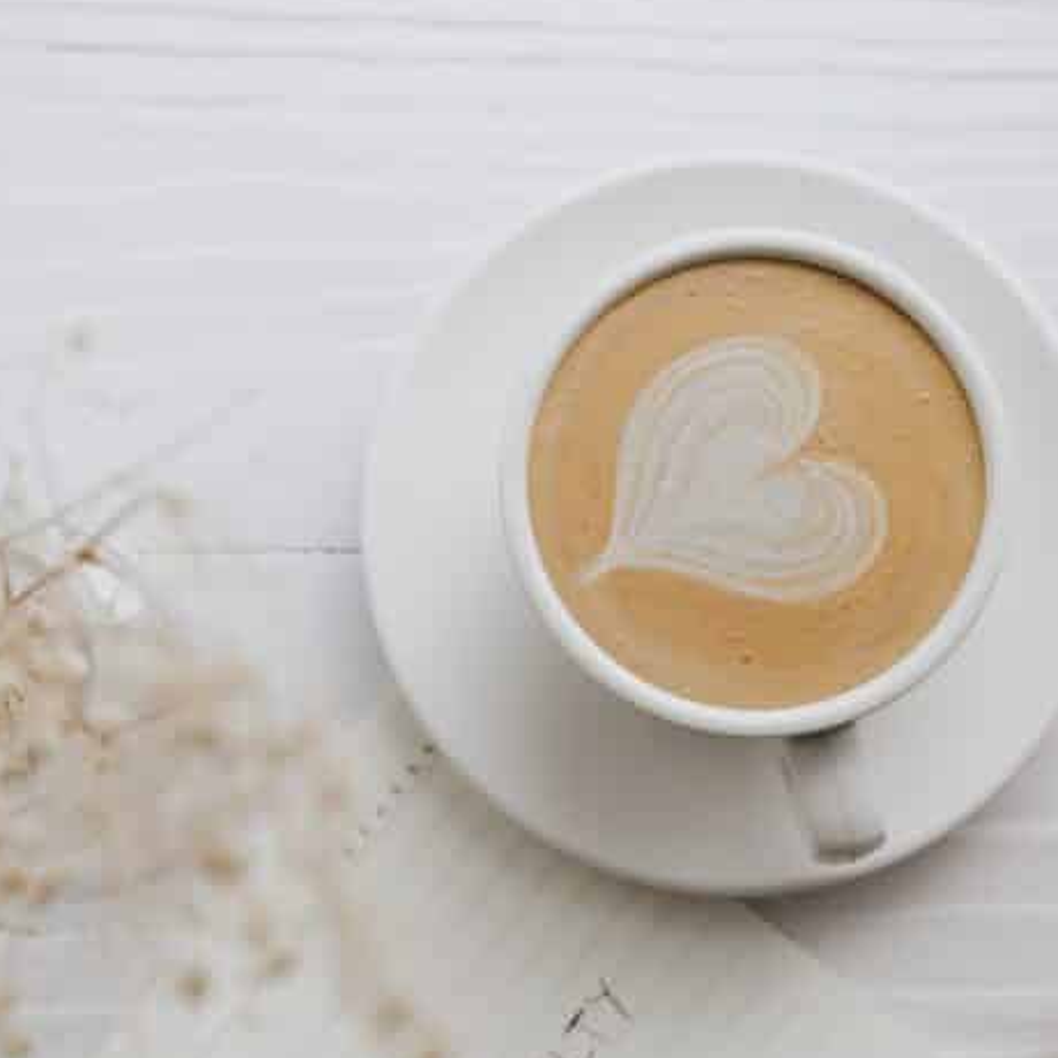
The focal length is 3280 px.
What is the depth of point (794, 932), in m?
0.670
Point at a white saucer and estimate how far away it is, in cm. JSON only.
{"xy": [596, 732], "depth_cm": 64.9}
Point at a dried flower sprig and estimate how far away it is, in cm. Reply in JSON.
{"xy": [31, 757], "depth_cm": 61.2}
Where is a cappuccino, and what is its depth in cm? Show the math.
Position in the image: (755, 484)
Edge pixels: (539, 415), (976, 550)
Size in pixels = sqrt((976 - 539)**2 + (550 - 415)**2) = 457 px
Physical size ~ 8.7 cm
Distance from the camera = focal length * physical size / size in pixels = 3280 * 8.7 / 457 = 62.4 cm
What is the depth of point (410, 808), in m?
0.665
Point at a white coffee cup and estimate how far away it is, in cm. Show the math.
Position in the image: (803, 725)
Edge pixels: (718, 231), (838, 856)
Size in pixels = sqrt((838 - 718)**2 + (856 - 231)**2) = 636 px
Physical size ~ 12.0 cm
Distance from the camera = focal length * physical size / size in pixels = 3280 * 12.0 / 636 = 61.9 cm
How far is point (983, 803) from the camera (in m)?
0.658
